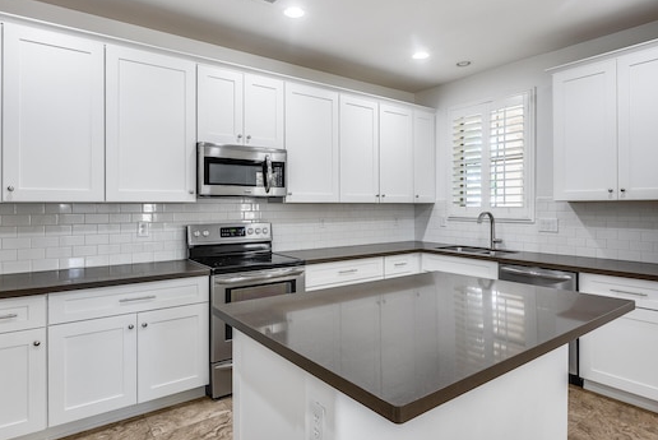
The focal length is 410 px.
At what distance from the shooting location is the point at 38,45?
247cm

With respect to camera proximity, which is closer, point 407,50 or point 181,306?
point 181,306

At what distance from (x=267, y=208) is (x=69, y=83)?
1.79m

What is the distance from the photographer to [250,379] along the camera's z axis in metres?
1.63

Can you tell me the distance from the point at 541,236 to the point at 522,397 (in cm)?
252

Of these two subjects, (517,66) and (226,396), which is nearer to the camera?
(226,396)

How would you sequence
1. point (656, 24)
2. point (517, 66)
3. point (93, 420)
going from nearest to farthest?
point (93, 420)
point (656, 24)
point (517, 66)

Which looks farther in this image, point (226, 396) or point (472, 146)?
point (472, 146)

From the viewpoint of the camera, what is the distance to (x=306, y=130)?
12.1ft

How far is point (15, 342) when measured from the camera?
7.43ft

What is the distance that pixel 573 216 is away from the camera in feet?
11.7

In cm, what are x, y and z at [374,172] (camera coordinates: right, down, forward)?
(46, -48, 417)

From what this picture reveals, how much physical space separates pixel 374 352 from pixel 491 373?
1.03 feet

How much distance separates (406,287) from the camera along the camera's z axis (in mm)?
2116

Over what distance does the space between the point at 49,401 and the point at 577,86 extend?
4175 millimetres

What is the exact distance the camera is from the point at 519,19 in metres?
3.02

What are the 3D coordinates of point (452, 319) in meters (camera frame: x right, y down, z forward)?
(0.46, 0.37, 1.55)

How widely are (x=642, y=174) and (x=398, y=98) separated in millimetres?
2684

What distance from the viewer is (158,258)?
323cm

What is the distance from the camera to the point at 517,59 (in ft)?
12.7

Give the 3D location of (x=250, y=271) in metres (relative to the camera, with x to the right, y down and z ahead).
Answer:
(-0.57, 0.37, 3.04)

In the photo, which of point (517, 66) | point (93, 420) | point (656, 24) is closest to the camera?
point (93, 420)

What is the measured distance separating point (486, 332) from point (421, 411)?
1.87 feet
